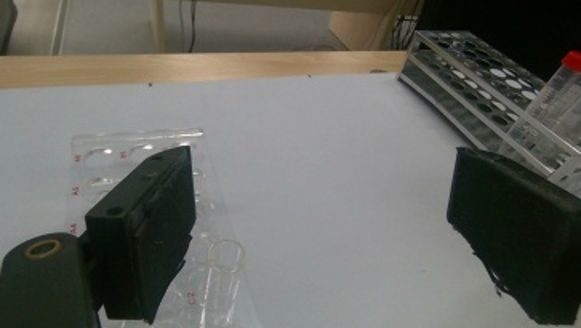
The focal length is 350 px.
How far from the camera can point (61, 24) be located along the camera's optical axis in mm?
1731

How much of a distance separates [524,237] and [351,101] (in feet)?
1.233

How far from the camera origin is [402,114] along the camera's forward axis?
439 mm

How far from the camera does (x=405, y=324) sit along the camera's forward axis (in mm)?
241

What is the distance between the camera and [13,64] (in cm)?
38.8

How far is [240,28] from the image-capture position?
2.111 meters

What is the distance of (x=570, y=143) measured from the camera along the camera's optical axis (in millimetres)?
323

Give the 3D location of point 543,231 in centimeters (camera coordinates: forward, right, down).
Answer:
(7.0, 5.1, 1.4)

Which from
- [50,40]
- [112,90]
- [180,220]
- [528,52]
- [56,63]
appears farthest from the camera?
[50,40]

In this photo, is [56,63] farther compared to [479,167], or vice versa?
[56,63]

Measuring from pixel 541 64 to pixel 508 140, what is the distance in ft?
3.064

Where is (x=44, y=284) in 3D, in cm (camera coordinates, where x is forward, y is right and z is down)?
(5.3, -3.8, 1.9)

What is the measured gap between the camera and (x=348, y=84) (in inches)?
18.38

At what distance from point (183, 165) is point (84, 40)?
1.955m

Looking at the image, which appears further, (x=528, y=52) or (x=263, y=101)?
(x=528, y=52)

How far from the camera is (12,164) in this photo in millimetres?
269

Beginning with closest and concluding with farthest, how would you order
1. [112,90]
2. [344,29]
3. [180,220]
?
[180,220] → [112,90] → [344,29]

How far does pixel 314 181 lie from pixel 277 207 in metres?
0.049

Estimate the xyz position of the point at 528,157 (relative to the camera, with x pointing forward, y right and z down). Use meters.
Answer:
(0.353, 0.242, -0.006)

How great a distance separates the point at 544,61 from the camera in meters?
1.062

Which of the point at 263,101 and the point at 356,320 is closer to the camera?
the point at 356,320

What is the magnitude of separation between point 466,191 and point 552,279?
28mm
